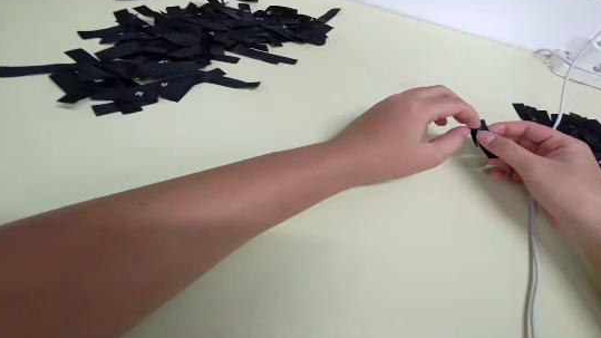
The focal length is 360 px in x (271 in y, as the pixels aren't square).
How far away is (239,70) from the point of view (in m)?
0.374

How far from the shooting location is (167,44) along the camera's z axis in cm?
35.0

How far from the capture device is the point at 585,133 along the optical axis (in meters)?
0.374

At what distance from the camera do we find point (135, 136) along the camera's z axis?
305mm

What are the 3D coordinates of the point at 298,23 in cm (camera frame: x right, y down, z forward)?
(-0.7, -24.9, 43.3)

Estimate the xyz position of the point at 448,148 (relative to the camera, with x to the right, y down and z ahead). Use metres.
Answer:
(0.121, -0.020, 0.284)

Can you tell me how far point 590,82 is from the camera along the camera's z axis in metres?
0.477

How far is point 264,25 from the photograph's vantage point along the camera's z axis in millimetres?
405

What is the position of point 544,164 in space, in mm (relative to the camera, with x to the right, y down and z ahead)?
(191, 0, 266)

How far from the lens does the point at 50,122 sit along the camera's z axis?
1.015 feet

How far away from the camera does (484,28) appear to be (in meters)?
0.487

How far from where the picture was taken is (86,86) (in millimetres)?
332
